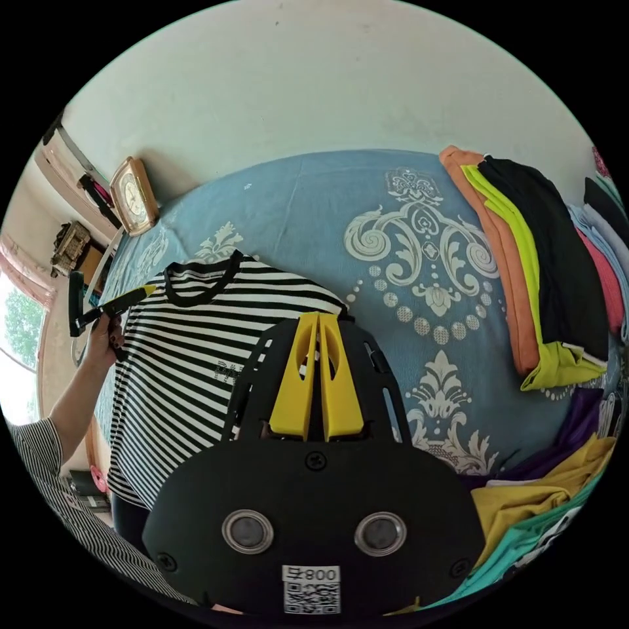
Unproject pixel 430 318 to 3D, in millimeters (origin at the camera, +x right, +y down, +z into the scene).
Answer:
(123, -1, 177)

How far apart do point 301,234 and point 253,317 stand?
14.2 centimetres

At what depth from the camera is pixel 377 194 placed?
25.7 cm

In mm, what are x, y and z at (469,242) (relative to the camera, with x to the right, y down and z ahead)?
(216, -107, 193)

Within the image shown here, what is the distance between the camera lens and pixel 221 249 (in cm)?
30.1

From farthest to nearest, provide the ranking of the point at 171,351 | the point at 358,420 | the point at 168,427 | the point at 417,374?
1. the point at 171,351
2. the point at 168,427
3. the point at 417,374
4. the point at 358,420

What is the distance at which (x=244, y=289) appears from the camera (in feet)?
0.814

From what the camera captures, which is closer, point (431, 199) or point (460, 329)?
point (460, 329)

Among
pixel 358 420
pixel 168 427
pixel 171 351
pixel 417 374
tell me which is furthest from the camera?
pixel 171 351

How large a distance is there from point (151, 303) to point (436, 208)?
600 millimetres

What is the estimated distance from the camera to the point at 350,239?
0.777ft

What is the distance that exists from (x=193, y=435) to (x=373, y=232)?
380 millimetres

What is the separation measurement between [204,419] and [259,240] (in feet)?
0.925

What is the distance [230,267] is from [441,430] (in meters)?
0.343

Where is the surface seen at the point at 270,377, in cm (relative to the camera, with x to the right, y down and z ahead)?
(-2.0, 2.5, 7.5)

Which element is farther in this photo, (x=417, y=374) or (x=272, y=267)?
(x=272, y=267)

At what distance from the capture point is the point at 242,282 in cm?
25.4

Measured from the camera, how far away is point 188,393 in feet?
0.710

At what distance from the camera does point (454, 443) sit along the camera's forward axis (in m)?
0.125

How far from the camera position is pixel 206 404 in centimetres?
20.4

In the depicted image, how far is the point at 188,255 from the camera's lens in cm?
33.2

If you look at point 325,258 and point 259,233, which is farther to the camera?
point 259,233

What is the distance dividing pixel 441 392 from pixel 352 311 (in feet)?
0.419
